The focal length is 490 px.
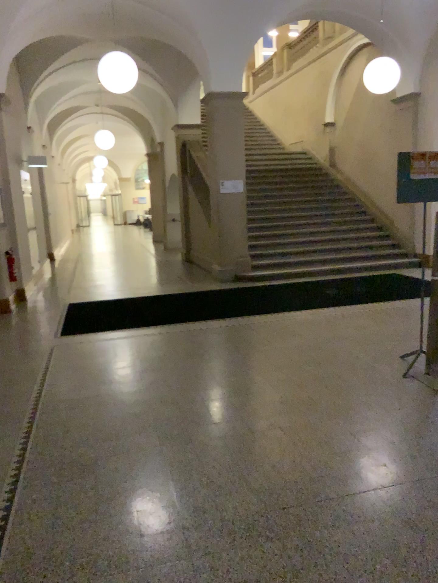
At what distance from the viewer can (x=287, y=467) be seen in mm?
2746

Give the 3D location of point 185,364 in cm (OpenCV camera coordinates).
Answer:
(-31, 73, 450)

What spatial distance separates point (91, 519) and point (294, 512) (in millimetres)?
986

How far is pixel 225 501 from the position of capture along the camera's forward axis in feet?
8.07

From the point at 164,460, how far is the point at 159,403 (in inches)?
32.5

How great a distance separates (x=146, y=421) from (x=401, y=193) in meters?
2.63

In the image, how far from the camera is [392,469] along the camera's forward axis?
8.77 ft

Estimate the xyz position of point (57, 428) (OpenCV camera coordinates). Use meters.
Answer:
(-1.11, 0.99, 3.35)

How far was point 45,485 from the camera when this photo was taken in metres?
2.68

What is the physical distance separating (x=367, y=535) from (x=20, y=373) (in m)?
3.35

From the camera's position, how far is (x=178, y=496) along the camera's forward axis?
2.51m

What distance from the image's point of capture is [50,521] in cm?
236

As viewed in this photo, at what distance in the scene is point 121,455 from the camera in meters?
2.95

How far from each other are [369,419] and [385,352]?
138 cm

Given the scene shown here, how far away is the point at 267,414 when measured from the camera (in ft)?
11.2

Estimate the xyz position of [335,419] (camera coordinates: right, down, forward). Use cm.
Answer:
(79, 91, 329)

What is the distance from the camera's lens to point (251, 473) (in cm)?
269
